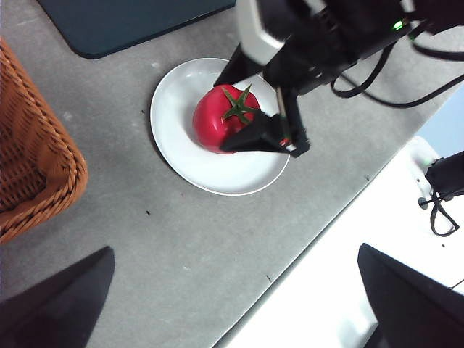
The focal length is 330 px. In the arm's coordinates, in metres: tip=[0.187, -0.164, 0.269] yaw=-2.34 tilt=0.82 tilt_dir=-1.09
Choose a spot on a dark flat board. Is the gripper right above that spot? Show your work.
Dark flat board: pixel (131, 22)
Spot straight below the gripper: (163, 296)
Gap right in the image ≈ -0.070 m
Gap up in the image ≈ 0.328 m
Image right, in the arm's axes = (cos(yaw), sin(yaw)) = (cos(-2.34), sin(-2.34)) = (-0.696, -0.718)
Image up, in the arm's axes = (-sin(yaw), cos(yaw)) = (0.718, -0.696)
Move = gap right × image right + gap up × image up = -0.070 × (-0.696, -0.718) + 0.328 × (0.718, -0.696) = (0.284, -0.178) m
New position = tip + move = (0.187, -0.164) + (0.284, -0.178) = (0.471, -0.342) m
Length of the move = √(0.284² + (-0.178)²) = 0.335 m
Lined up (within 0.02 m)? 0.335 ≥ 0.02, so no
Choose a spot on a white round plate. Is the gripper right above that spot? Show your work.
White round plate: pixel (182, 145)
Spot straight below the gripper: (163, 296)
Gap right in the image ≈ 0.007 m
Gap up in the image ≈ 0.170 m
Image right, in the arm's axes = (cos(yaw), sin(yaw)) = (cos(-2.34), sin(-2.34)) = (-0.696, -0.718)
Image up, in the arm's axes = (-sin(yaw), cos(yaw)) = (0.718, -0.696)
Move = gap right × image right + gap up × image up = 0.007 × (-0.696, -0.718) + 0.170 × (0.718, -0.696) = (0.117, -0.123) m
New position = tip + move = (0.187, -0.164) + (0.117, -0.123) = (0.304, -0.287) m
Length of the move = √(0.117² + (-0.123)²) = 0.170 m
Lined up (within 0.02 m)? 0.170 ≥ 0.02, so no
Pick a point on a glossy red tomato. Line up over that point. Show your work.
Glossy red tomato: pixel (218, 119)
Spot straight below the gripper: (163, 296)
Gap right in the image ≈ 0.035 m
Gap up in the image ≈ 0.173 m
Image right, in the arm's axes = (cos(yaw), sin(yaw)) = (cos(-2.34), sin(-2.34)) = (-0.696, -0.718)
Image up, in the arm's axes = (-sin(yaw), cos(yaw)) = (0.718, -0.696)
Move = gap right × image right + gap up × image up = 0.035 × (-0.696, -0.718) + 0.173 × (0.718, -0.696) = (0.100, -0.146) m
New position = tip + move = (0.187, -0.164) + (0.100, -0.146) = (0.287, -0.310) m
Length of the move = √(0.100² + (-0.146)²) = 0.177 m
Lined up to begin with (within 0.02 m)? 0.177 ≥ 0.02, so no
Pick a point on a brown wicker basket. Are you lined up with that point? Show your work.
Brown wicker basket: pixel (29, 145)
Spot straight below the gripper: (163, 296)
Gap right in the image ≈ -0.141 m
Gap up in the image ≈ 0.132 m
Image right, in the arm's axes = (cos(yaw), sin(yaw)) = (cos(-2.34), sin(-2.34)) = (-0.696, -0.718)
Image up, in the arm's axes = (-sin(yaw), cos(yaw)) = (0.718, -0.696)
Move = gap right × image right + gap up × image up = -0.141 × (-0.696, -0.718) + 0.132 × (0.718, -0.696) = (0.193, 0.009) m
New position = tip + move = (0.187, -0.164) + (0.193, 0.009) = (0.380, -0.155) m
Length of the move = √(0.193² + 0.009²) = 0.193 m
Lined up (within 0.02 m)? 0.193 ≥ 0.02, so no
